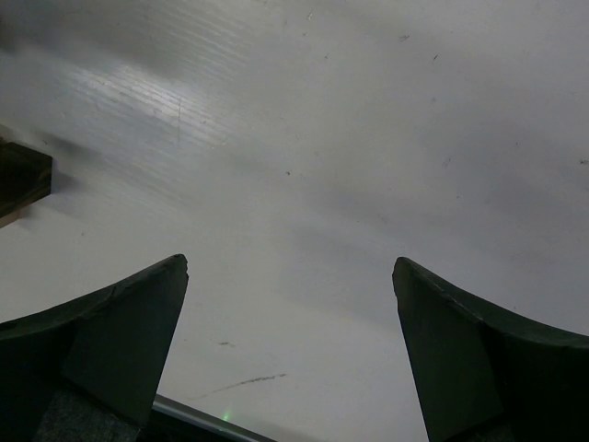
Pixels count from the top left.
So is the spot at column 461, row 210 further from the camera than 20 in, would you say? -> no
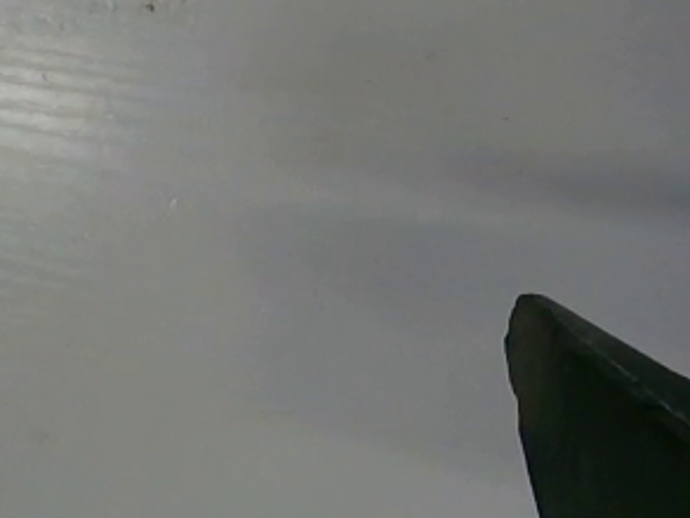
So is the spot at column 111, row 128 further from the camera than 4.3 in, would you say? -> yes
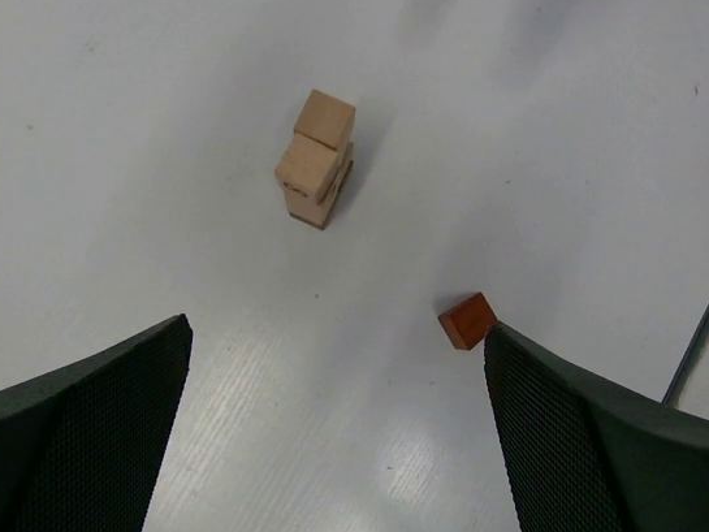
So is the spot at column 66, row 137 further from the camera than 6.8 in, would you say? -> yes
